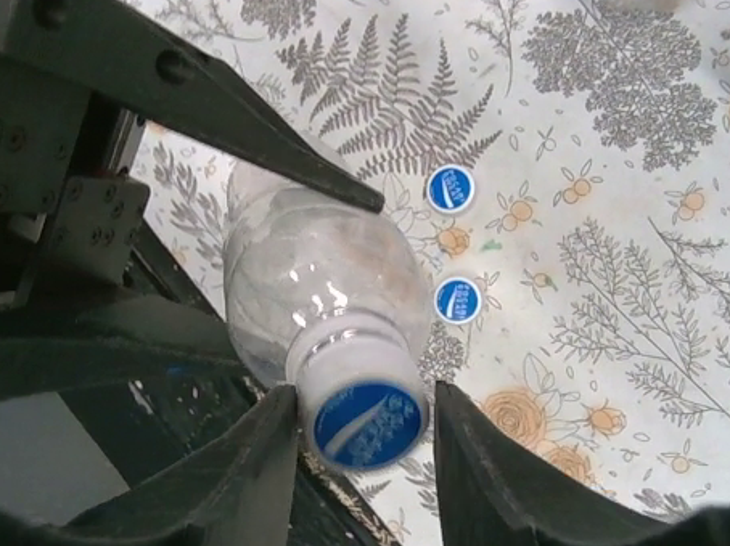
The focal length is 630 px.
how far left-right is the white bottle cap @ (351, 366) relative to the hand
=> Close to 3 millimeters to the left.
fingertips to the small blue cap @ (452, 185) under 300 millimeters?
=> Yes
